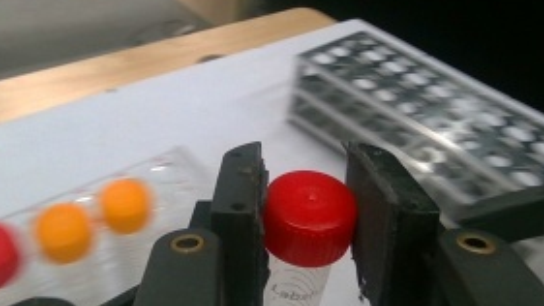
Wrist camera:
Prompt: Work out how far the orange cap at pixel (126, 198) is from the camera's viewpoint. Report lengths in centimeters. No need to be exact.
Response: Looks like 16 cm.

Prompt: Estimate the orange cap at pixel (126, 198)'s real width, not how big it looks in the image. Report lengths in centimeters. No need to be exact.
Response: Close to 2 cm.

